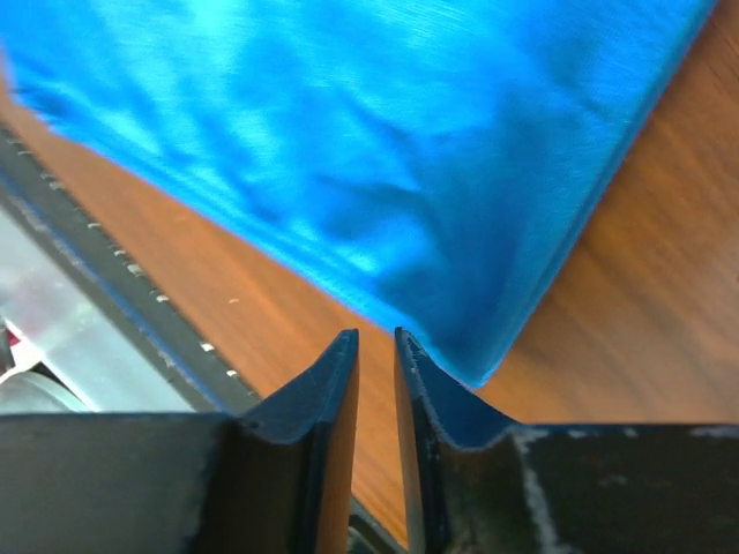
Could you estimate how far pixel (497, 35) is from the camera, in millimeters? Approx. 93 millimeters
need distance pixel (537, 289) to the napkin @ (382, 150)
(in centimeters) Approx. 5.6 centimeters
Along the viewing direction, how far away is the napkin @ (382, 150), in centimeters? Approx. 12.6 centimeters
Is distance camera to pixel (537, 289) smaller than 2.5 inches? No
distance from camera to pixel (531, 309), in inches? Approx. 5.0 inches
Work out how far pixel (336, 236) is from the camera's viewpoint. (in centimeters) Approx. 15.7 centimeters
